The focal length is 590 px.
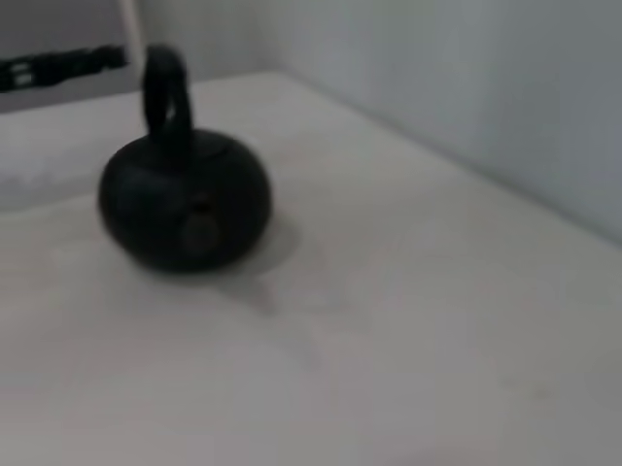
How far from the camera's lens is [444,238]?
1.553 feet

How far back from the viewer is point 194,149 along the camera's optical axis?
1.350 feet

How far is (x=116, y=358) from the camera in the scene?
36.9 centimetres

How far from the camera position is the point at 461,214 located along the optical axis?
0.505 metres

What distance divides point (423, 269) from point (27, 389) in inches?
10.72

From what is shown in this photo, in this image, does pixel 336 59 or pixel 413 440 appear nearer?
pixel 413 440

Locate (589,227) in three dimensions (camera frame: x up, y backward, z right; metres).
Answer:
(0.005, -0.474, 0.217)

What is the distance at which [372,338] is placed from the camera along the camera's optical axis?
0.377 meters

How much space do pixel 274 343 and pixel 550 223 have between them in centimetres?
25.6

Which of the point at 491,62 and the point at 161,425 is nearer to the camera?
the point at 161,425

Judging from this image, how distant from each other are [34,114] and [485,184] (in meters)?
0.566

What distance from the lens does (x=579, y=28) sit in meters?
0.428

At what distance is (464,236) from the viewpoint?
475 mm

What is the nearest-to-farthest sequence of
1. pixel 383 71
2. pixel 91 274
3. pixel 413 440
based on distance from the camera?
pixel 413 440, pixel 91 274, pixel 383 71

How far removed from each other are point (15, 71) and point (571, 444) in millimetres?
473

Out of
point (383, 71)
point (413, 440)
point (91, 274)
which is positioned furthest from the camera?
point (383, 71)

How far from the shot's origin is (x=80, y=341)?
385mm

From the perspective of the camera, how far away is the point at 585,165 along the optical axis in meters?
0.462

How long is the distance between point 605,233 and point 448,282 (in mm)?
141

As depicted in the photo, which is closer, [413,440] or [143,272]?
[413,440]

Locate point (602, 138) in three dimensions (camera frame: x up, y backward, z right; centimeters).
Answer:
(7.2, -44.1, 21.1)

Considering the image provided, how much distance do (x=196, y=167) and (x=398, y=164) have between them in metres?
0.251

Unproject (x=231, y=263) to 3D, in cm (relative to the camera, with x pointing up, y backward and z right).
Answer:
(-2.3, -45.4, -6.6)
